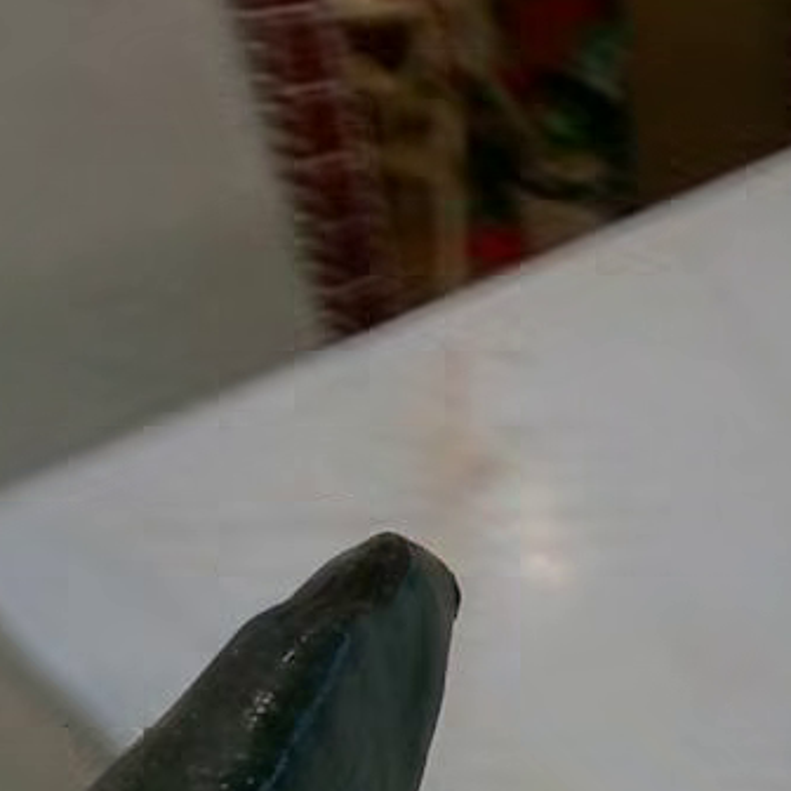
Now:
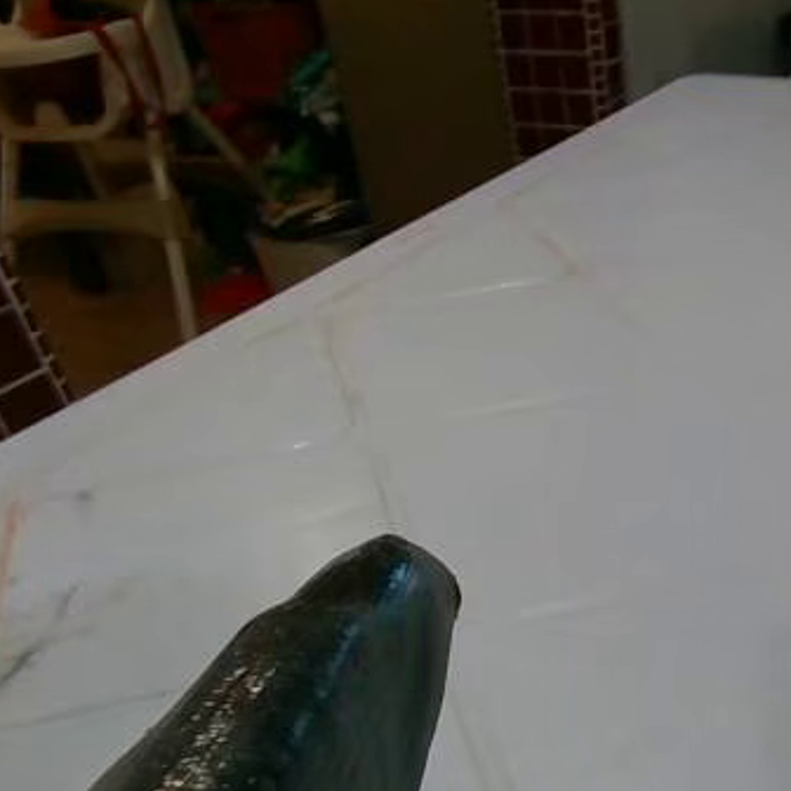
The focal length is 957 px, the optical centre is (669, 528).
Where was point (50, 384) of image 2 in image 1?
[380, 290]
